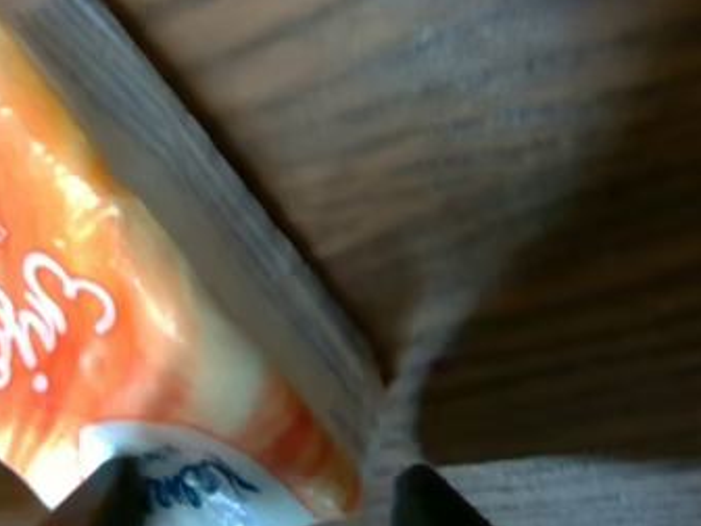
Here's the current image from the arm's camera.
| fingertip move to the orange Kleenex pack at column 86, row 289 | Left: 0.9 inches / up: 1.3 inches / back: 0.0 inches |
